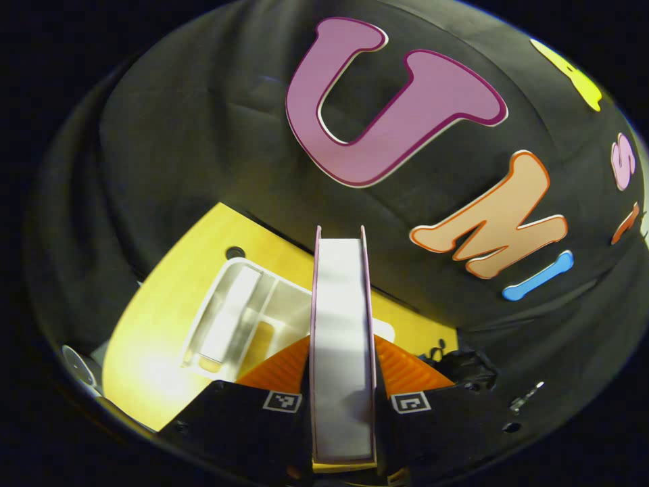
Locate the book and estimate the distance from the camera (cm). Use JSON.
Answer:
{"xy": [343, 325], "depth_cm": 11.0}

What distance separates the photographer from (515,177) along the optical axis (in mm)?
234

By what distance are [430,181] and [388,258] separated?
24.6 cm

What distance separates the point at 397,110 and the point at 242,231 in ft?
1.62

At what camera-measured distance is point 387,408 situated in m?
0.06

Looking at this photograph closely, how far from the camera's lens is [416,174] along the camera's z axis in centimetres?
31.5

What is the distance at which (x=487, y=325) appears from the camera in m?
0.70

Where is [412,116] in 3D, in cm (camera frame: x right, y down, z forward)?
(9.3, -16.2, 18.8)

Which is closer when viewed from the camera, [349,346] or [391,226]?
[349,346]

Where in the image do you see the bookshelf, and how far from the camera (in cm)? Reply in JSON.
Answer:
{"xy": [236, 318], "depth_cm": 23.1}

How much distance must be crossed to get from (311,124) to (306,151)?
0.186 feet

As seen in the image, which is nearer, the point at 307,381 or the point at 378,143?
the point at 307,381

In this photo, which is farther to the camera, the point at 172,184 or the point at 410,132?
the point at 172,184

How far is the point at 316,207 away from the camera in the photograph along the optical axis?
1.459ft

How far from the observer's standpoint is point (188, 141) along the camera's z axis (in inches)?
13.60

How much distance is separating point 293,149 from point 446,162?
26.3 cm

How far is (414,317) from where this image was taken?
72.1 cm

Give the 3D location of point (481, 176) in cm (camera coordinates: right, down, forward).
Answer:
(25.5, -13.0, 27.3)

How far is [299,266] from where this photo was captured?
0.60 m
